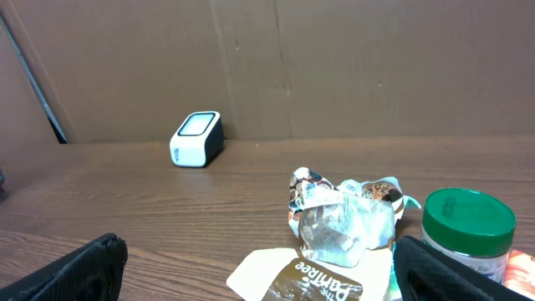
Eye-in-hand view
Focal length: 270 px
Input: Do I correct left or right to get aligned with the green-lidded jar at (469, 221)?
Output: right
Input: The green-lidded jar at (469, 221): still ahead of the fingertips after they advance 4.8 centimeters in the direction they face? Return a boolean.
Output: true
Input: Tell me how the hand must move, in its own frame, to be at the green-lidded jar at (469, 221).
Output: 17.1 centimeters to the right, 7.8 centimeters down, 10.9 centimeters forward
